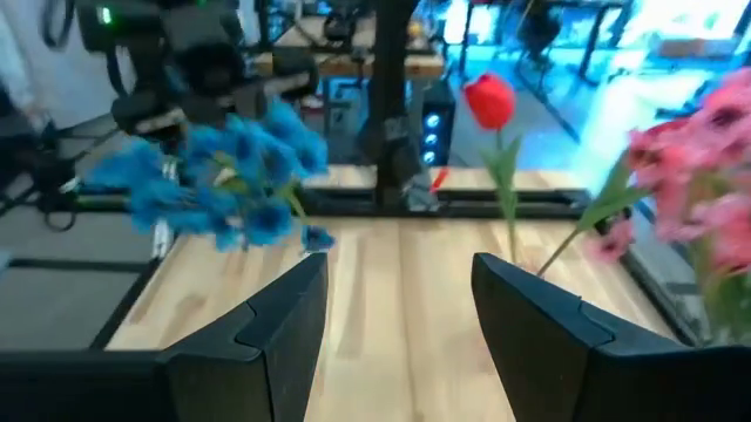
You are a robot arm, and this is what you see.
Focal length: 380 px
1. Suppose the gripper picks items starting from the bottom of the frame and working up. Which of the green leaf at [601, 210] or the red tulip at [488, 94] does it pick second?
the red tulip
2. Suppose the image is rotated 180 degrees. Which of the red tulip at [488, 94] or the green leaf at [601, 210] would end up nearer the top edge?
the green leaf
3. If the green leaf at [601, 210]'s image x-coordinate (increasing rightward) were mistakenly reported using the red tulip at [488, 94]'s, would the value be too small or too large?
too small
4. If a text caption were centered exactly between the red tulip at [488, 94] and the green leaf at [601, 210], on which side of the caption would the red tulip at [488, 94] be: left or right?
left
